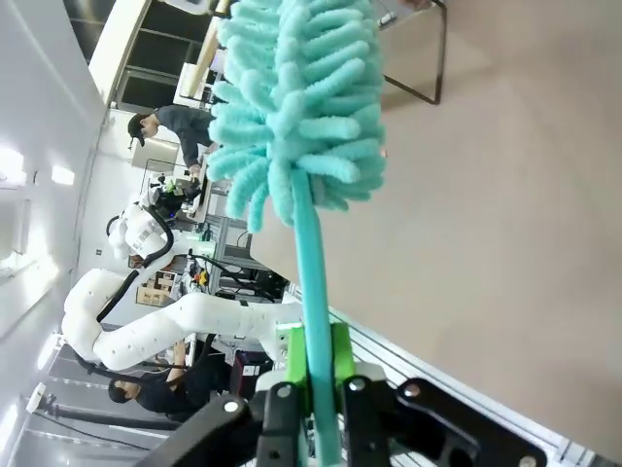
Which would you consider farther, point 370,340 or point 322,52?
point 370,340

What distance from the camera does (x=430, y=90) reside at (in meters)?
0.521

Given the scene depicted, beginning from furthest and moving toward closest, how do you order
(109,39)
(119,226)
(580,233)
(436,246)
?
(109,39), (119,226), (436,246), (580,233)

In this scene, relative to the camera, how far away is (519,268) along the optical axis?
35.0 centimetres

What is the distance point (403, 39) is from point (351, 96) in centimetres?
60.8

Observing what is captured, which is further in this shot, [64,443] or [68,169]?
[68,169]

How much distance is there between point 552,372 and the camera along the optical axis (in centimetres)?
28.6

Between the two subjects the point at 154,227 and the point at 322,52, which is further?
the point at 154,227

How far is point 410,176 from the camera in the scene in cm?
54.3

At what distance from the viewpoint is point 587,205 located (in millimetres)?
280

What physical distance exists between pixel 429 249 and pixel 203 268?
224.5cm

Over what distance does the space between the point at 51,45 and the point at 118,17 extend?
10.930 ft

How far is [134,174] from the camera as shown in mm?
5766

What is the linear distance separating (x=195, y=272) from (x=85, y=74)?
11.394 feet

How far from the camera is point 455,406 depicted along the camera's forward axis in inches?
3.46

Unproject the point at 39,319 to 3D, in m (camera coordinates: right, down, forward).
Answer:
(-3.566, 1.050, 3.533)

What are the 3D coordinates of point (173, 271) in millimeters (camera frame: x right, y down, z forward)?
(-1341, 316, 3217)

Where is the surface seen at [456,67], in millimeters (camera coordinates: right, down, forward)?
(223, -265, 468)

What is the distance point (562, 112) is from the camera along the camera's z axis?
0.310 meters

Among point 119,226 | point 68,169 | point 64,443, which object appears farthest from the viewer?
point 68,169

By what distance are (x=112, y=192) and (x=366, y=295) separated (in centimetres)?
625.4

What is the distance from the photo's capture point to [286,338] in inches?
40.59

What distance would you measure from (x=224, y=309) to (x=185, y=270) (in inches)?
90.19
